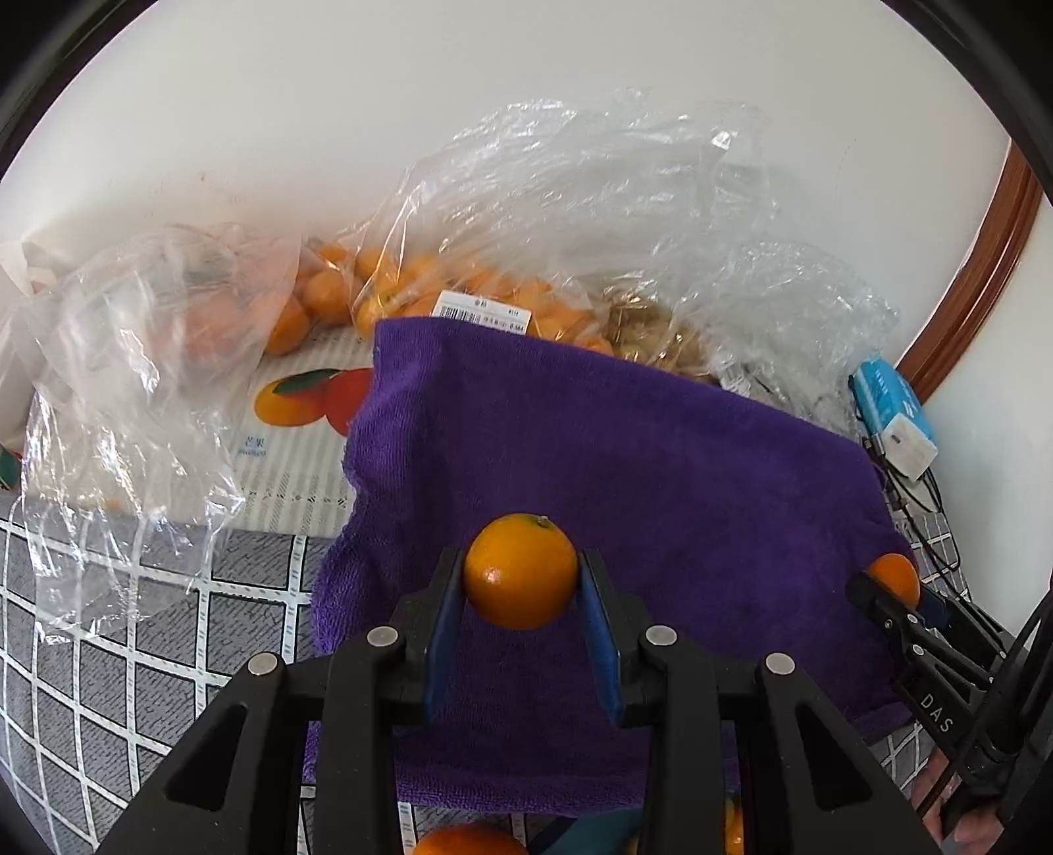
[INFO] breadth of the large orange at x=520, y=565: 3cm
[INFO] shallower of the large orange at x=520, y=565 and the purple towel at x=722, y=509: the large orange
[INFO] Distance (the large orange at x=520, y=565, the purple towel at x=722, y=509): 16cm
